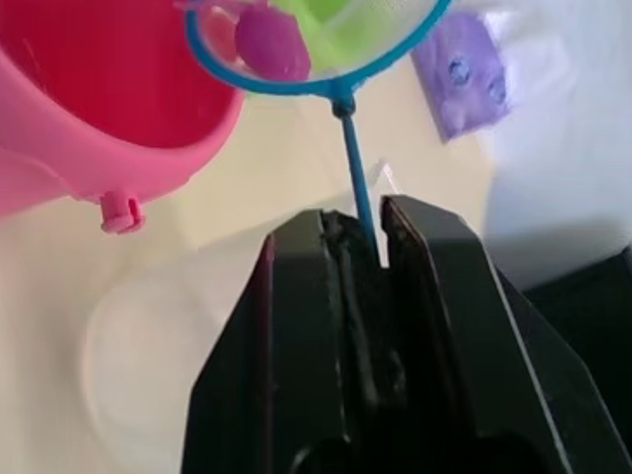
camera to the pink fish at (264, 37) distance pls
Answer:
About 18 centimeters from the camera.
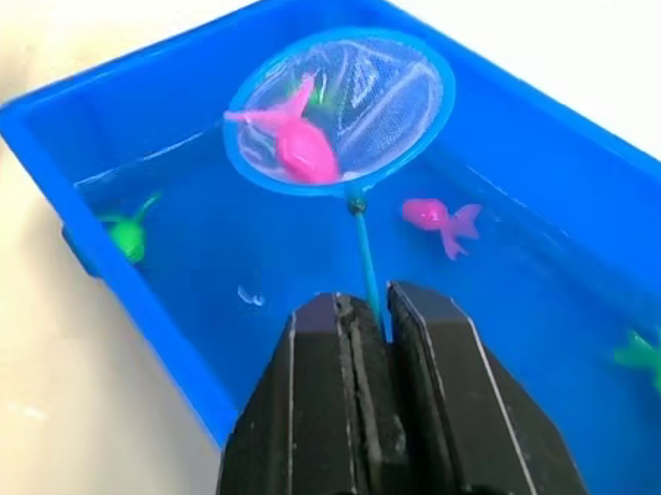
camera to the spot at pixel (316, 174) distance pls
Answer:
About 18 centimeters from the camera.
